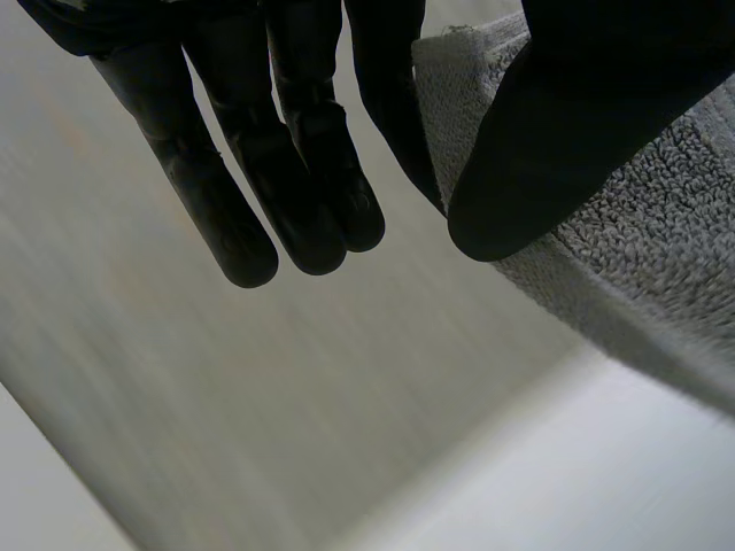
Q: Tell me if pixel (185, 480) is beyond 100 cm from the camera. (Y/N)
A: N
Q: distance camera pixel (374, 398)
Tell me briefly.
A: Its depth is about 54 cm.
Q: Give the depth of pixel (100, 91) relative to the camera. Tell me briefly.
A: I'd say 52 cm.
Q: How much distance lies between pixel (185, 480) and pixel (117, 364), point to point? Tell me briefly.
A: About 16 cm apart.
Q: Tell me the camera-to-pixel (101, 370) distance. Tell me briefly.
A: 51 cm or so.
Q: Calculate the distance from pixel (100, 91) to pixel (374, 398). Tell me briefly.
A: They're about 48 cm apart.
